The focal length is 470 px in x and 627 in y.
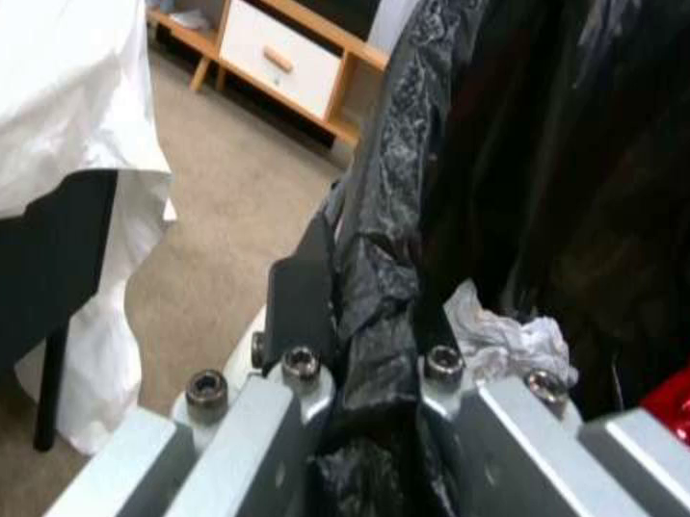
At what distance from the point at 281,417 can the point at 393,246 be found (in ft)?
0.135

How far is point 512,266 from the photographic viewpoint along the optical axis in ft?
0.742

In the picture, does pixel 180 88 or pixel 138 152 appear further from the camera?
pixel 180 88

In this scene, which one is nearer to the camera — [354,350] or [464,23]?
[354,350]

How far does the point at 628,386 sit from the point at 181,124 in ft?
5.201

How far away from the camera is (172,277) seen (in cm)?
98.6

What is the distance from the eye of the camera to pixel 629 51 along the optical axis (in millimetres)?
173

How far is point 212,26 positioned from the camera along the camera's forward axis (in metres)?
1.959

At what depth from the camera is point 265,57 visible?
1.764m

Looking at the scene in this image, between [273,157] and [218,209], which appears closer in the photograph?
[218,209]

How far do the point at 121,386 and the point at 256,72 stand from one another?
1324 mm

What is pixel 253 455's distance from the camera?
73 mm

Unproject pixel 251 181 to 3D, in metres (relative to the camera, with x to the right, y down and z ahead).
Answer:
(-0.311, -0.191, 1.518)

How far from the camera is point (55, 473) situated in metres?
0.599

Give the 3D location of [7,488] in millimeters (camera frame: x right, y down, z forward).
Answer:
(-435, 223, 561)

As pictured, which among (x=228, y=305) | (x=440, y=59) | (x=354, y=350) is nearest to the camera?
(x=354, y=350)

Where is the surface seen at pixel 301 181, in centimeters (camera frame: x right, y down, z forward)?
(-16.3, -21.3, 171.0)

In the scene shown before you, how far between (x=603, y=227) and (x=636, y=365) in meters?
0.058

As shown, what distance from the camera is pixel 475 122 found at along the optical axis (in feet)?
0.584

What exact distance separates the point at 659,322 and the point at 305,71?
164.2cm

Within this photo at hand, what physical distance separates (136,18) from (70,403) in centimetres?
41.3

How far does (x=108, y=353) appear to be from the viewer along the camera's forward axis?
0.626 m

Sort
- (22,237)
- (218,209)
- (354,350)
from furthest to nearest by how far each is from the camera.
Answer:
1. (218,209)
2. (22,237)
3. (354,350)
